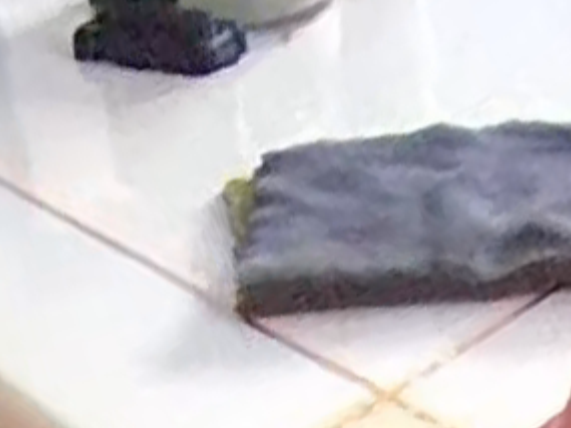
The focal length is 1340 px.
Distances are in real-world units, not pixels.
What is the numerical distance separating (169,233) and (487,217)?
1.188ft

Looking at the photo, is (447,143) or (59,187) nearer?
(447,143)

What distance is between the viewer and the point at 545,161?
0.64 metres

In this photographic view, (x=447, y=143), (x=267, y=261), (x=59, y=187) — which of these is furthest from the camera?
(x=59, y=187)

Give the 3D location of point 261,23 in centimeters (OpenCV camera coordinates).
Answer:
(-1.6, -12.2, 86.0)

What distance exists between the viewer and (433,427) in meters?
0.50

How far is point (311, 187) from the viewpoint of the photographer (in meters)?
0.65

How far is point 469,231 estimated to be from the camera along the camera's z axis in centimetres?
60.0

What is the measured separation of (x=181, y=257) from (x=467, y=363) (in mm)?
434

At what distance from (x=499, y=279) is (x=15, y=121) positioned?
35.7 centimetres

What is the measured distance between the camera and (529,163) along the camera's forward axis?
0.64m

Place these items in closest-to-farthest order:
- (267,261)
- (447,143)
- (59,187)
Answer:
(267,261) < (447,143) < (59,187)

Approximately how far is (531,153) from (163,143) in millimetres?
288

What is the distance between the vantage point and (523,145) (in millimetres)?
651

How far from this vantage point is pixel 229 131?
0.92 m

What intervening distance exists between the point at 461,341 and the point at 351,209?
109 mm

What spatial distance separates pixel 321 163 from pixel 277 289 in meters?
0.11

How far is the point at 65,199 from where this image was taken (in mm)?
850

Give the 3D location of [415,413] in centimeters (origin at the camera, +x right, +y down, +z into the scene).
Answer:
(4.9, 7.6, 51.0)

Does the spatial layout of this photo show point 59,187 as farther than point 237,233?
Yes

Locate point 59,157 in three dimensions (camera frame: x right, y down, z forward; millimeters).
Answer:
(-139, -35, 819)

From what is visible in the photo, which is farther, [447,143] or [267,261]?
[447,143]

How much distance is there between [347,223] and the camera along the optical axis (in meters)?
0.62
